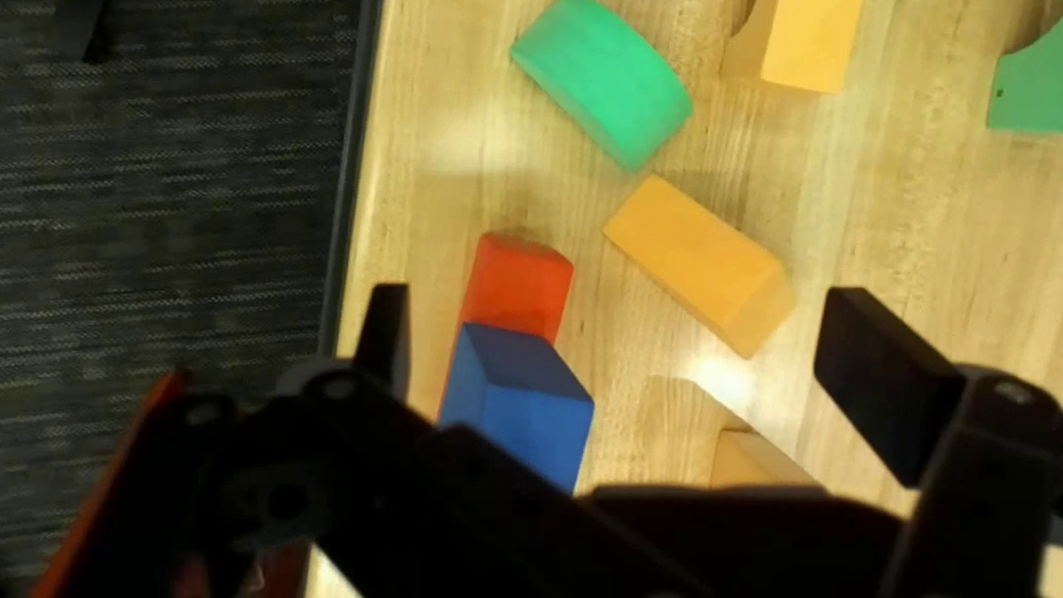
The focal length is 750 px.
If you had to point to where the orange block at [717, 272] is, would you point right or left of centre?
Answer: right
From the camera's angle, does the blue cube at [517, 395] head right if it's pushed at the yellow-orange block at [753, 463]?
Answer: yes
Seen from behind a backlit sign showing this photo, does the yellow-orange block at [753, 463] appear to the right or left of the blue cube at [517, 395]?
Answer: left
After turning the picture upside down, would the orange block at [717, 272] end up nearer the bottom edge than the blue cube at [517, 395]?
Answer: yes
